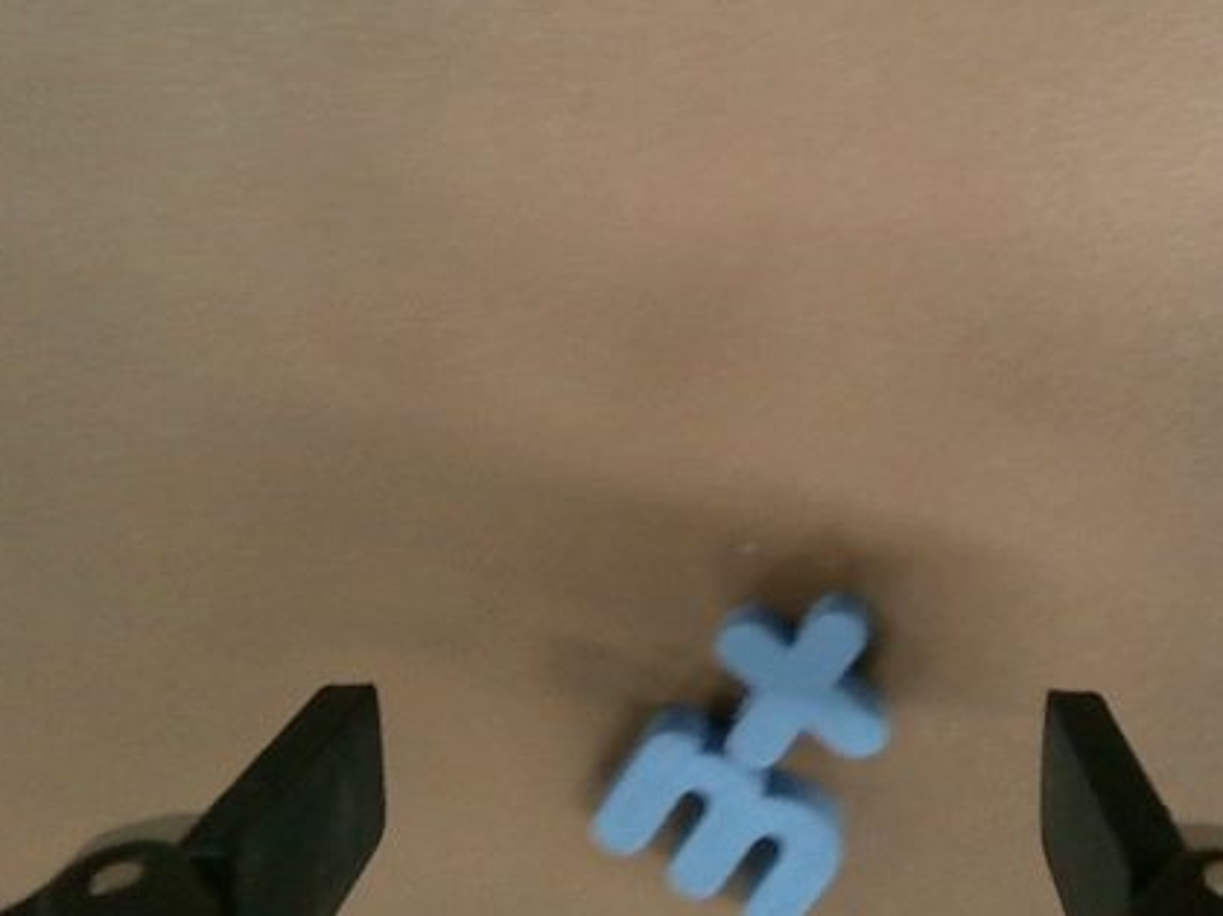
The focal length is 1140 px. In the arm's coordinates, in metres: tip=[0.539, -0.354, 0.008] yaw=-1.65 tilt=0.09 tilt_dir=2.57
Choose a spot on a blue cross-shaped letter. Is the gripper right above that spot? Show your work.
Blue cross-shaped letter: at (795, 672)
Going straight down, the gripper lands at: (718, 720)
Error right in the image ≈ 0.012 m
Error up in the image ≈ 0.010 m
Image right, in the arm's axes = (cos(yaw), sin(yaw)) = (cos(-1.65), sin(-1.65)) = (-0.079, -0.997)
Image up, in the arm's axes = (-sin(yaw), cos(yaw)) = (0.997, -0.079)
Move = error right × image right + error up × image up = 0.012 × (-0.079, -0.997) + 0.010 × (0.997, -0.079) = (0.009, -0.013) m
Target = tip + move = (0.539, -0.354) + (0.009, -0.013) = (0.548, -0.367) m
Distance to move = √(0.009² + (-0.013)²) = 0.016 m
Lined up (within 0.02 m)? 0.016 < 0.02, so yes
